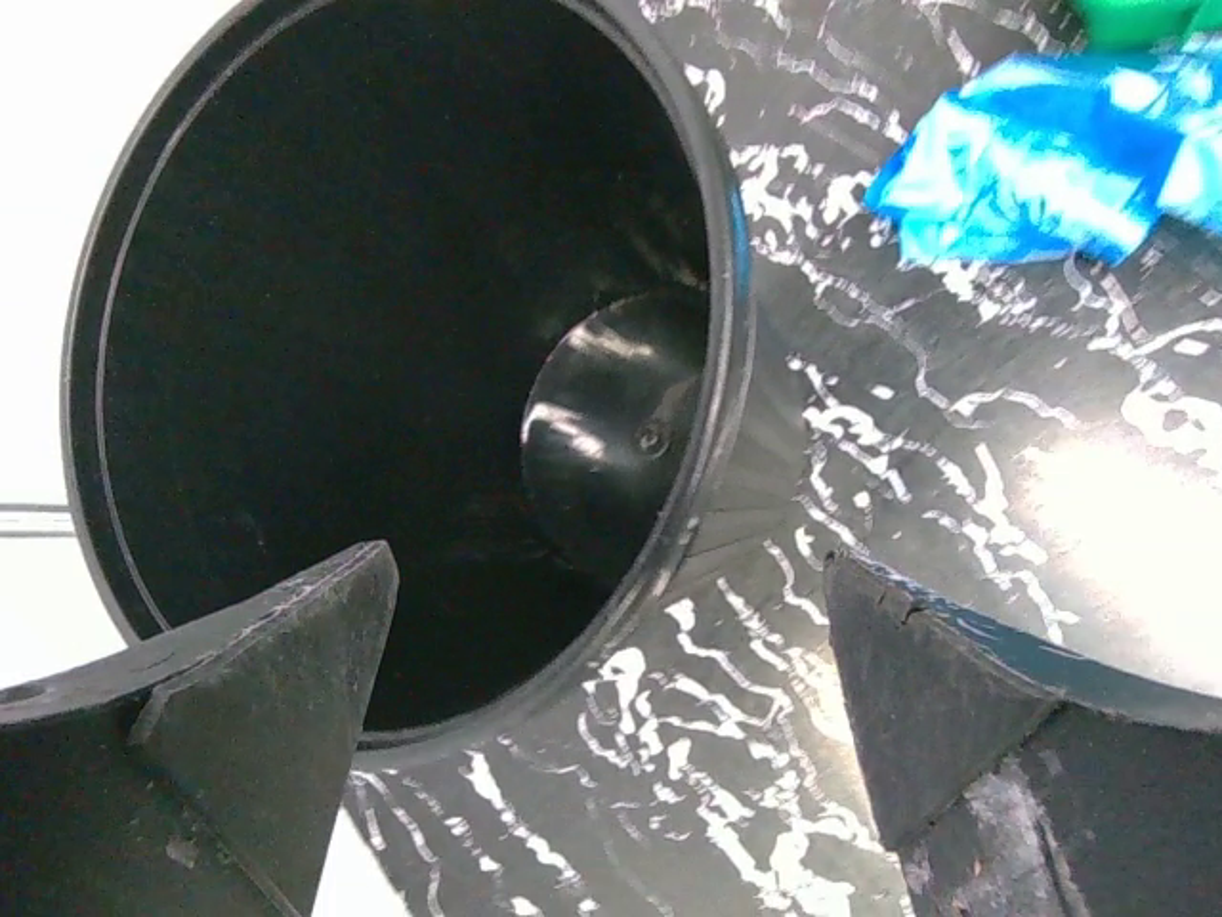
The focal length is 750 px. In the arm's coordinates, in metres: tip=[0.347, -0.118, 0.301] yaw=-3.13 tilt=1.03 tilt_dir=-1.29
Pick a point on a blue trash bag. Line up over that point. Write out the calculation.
Blue trash bag: at (1058, 157)
Spot straight below the gripper: (640, 560)
Gap right in the picture ≈ 0.120 m
Gap up in the picture ≈ 0.192 m
Picture right, in the arm's axes = (cos(yaw), sin(yaw)) = (cos(-3.13), sin(-3.13)) = (-1.000, -0.012)
Picture up, in the arm's axes = (-sin(yaw), cos(yaw)) = (0.012, -1.000)
Move = gap right × picture right + gap up × picture up = 0.120 × (-1.000, -0.012) + 0.192 × (0.012, -1.000) = (-0.118, -0.193) m
New position = tip + move = (0.347, -0.118) + (-0.118, -0.193) = (0.229, -0.311) m
Length of the move = √((-0.118)² + (-0.193)²) = 0.226 m
Lined up before the move (within 0.02 m)? 0.226 ≥ 0.02, so no
